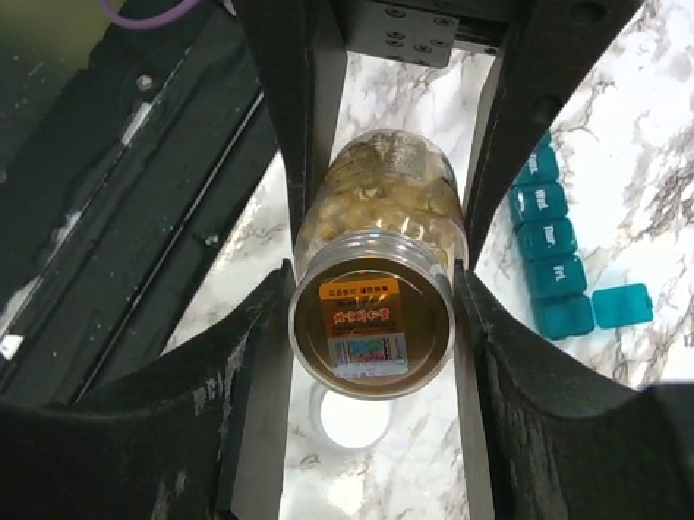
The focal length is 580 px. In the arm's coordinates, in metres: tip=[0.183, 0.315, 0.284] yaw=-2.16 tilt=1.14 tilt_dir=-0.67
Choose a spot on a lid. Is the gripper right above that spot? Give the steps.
Lid: at (371, 324)
Where the gripper would land: (375, 287)
Gap right in the image ~ -0.002 m
Gap up in the image ~ -0.011 m
Image right, in the arm's axes = (cos(yaw), sin(yaw)) = (cos(-2.16), sin(-2.16)) = (-0.556, -0.831)
Image up, in the arm's axes = (-sin(yaw), cos(yaw)) = (0.831, -0.556)
Move = gap right * image right + gap up * image up = -0.002 * (-0.556, -0.831) + (-0.011) * (0.831, -0.556) = (-0.008, 0.008) m
Goal = tip + move = (0.183, 0.315) + (-0.008, 0.008) = (0.175, 0.323) m
Length of the move = sqrt((-0.008)**2 + 0.008**2) = 0.011 m
Lined up (within 0.02 m)? 0.011 < 0.02, so yes
